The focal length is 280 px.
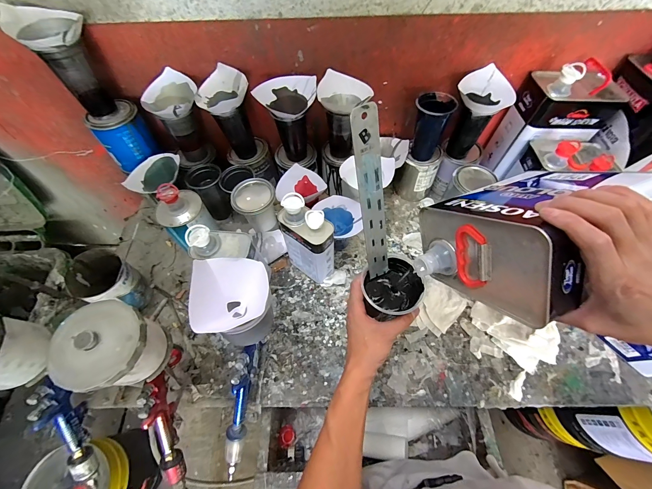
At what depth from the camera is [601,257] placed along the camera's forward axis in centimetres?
22.7

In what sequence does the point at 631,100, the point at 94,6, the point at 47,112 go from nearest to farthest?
the point at 94,6, the point at 631,100, the point at 47,112

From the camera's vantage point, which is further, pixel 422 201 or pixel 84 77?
pixel 422 201

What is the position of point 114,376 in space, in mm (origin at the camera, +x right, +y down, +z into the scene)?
(-248, 155, 329)

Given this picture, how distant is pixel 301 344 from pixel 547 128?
72.5 cm

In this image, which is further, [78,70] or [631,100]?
[631,100]

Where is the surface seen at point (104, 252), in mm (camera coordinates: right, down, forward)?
(-468, 18, 594)

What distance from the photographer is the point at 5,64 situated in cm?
58.6

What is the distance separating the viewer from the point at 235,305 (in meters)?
0.442

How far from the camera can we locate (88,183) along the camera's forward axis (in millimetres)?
888

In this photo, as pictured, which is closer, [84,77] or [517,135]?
[84,77]

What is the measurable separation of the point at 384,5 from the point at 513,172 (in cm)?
48.6

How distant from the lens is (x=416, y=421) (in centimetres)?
66.8

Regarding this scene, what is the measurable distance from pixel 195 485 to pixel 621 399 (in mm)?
1339

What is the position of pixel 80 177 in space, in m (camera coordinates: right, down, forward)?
(-0.760, -0.206, 0.869)

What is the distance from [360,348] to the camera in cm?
37.2

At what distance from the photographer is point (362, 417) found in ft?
1.133

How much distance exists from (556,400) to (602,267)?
49.7cm

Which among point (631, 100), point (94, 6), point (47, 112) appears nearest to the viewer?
point (94, 6)

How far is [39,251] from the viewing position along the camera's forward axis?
37.48 inches

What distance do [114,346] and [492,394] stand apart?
65.3cm

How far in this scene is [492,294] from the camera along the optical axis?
313mm

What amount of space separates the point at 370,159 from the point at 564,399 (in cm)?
63.9
